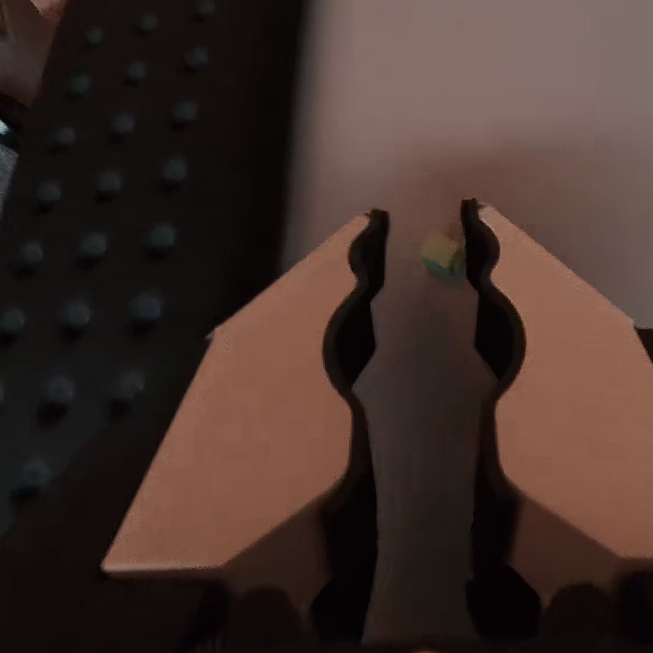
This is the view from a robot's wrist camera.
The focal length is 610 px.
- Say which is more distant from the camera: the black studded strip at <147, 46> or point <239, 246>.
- the black studded strip at <147, 46>
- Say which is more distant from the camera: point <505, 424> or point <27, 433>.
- point <27, 433>
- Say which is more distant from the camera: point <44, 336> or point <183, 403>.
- point <44, 336>
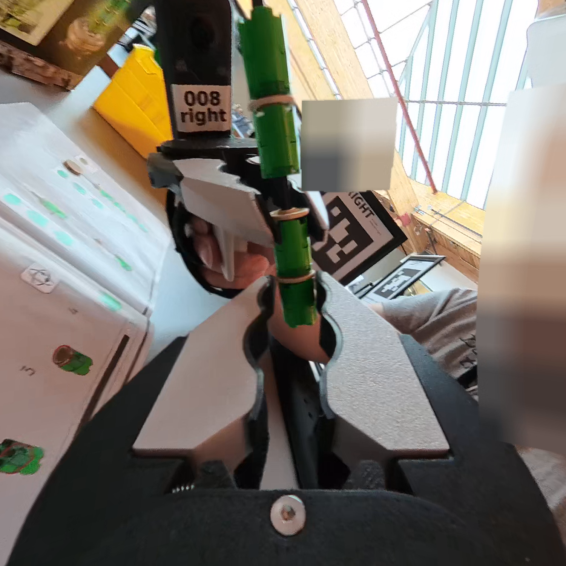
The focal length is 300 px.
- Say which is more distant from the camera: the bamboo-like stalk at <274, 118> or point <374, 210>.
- point <374, 210>
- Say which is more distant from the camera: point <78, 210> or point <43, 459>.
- point <78, 210>
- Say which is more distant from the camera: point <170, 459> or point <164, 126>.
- point <164, 126>
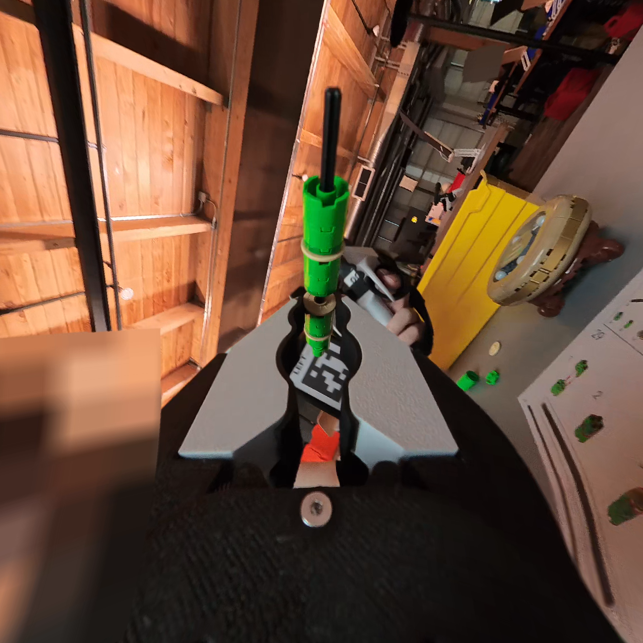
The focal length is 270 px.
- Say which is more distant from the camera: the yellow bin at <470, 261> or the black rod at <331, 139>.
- the yellow bin
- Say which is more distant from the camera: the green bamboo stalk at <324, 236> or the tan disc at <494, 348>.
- the tan disc
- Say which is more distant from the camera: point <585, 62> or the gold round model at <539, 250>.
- point <585, 62>
